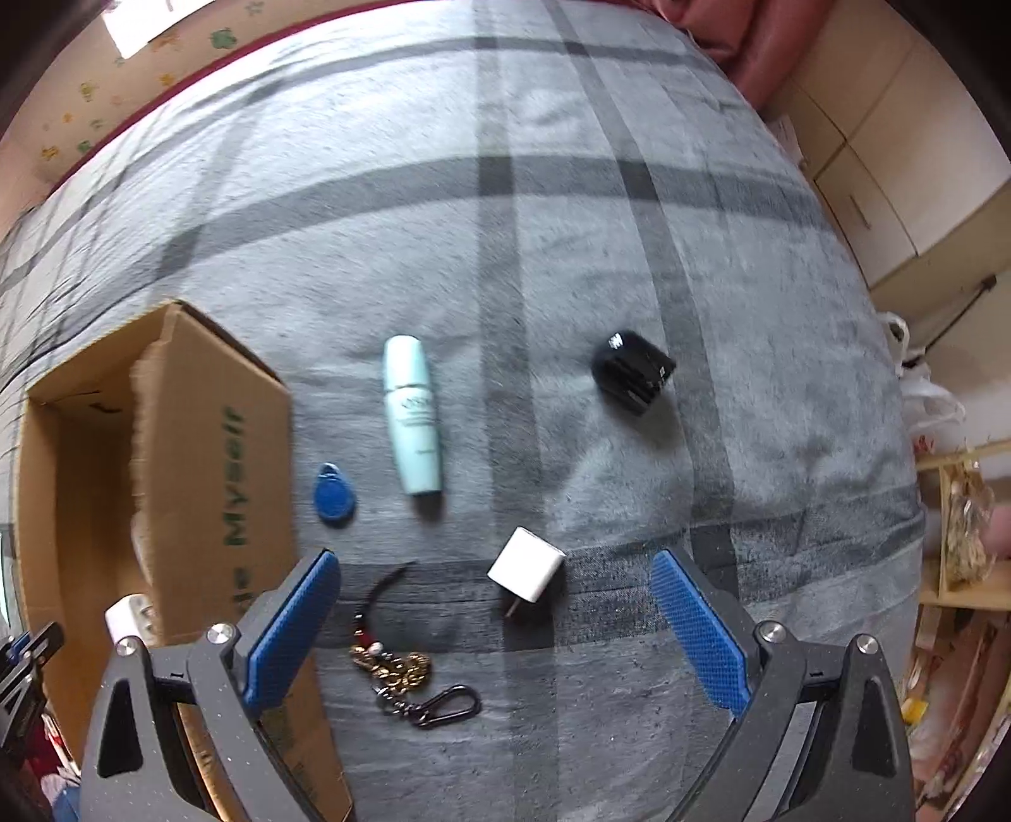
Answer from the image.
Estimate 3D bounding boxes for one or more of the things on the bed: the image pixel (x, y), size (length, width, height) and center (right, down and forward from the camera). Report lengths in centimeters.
1. black plastic object: [625, 366]; [3.9, 3.2, 2.8]; [6.6, -2.2, 20.5] cm
2. light blue bottle: [410, 409]; [8.6, 2.5, 1.7]; [-5.0, 0.1, 20.5] cm

